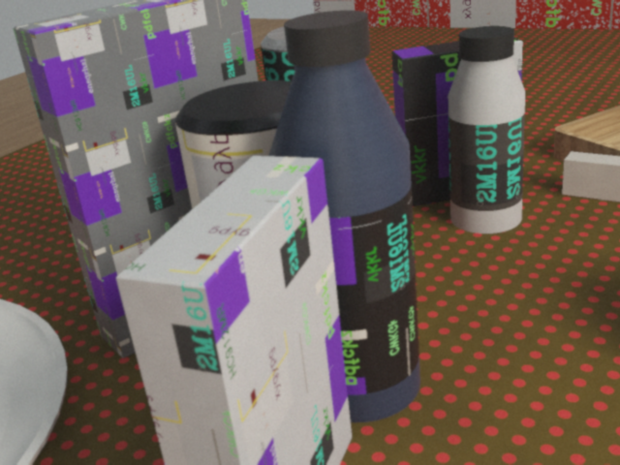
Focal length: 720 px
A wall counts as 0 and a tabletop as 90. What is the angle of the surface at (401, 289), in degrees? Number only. 0
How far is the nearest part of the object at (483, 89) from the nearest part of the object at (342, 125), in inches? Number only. 5.0
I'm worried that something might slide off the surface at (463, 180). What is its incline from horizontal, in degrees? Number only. 90
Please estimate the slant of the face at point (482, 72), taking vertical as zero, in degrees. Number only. 21
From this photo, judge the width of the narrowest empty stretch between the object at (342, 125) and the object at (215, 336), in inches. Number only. 0.3
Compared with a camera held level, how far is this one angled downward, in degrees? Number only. 27
